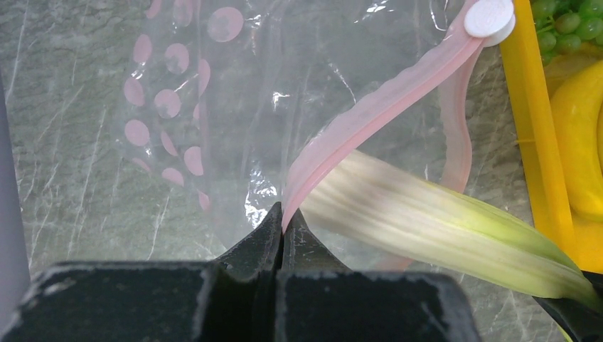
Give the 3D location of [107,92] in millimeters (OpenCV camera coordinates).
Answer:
(-234, -97, 367)

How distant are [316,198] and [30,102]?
41.9 centimetres

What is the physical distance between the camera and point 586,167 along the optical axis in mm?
270

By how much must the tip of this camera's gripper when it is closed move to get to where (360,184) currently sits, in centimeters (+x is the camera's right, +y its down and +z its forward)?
(3.7, -1.1, 0.7)

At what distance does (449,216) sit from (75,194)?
0.422 metres

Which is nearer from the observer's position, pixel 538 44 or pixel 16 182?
pixel 538 44

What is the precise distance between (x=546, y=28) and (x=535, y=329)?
1.052 ft

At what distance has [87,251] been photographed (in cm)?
38.3

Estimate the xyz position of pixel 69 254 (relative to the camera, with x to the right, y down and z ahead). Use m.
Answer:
(-0.294, 0.104, 0.386)

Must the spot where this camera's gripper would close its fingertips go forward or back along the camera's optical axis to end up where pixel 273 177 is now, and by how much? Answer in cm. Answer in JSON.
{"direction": "forward", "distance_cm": 20.7}

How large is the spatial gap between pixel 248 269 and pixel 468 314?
2.05 inches

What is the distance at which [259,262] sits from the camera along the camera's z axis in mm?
80

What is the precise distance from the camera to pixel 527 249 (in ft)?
0.535

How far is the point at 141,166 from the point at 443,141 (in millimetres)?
352

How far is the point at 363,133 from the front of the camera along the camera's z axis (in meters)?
0.125

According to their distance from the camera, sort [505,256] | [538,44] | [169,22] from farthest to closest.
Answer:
[169,22] → [538,44] → [505,256]

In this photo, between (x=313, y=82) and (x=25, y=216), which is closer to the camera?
(x=313, y=82)

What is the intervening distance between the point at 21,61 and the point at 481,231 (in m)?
0.515

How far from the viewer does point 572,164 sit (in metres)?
0.272

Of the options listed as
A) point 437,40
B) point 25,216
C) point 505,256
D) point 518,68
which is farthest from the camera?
point 25,216

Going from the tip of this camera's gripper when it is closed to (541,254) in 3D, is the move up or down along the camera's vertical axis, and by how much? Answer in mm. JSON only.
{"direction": "down", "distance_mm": 26}

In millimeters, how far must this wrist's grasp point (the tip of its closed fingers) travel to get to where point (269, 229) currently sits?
43

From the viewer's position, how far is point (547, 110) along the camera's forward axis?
0.268 m

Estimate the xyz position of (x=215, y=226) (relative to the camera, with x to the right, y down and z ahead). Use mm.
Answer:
(-101, 64, 366)

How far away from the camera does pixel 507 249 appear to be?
0.527ft

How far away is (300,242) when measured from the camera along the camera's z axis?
3.72 inches

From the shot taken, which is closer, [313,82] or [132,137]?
[313,82]
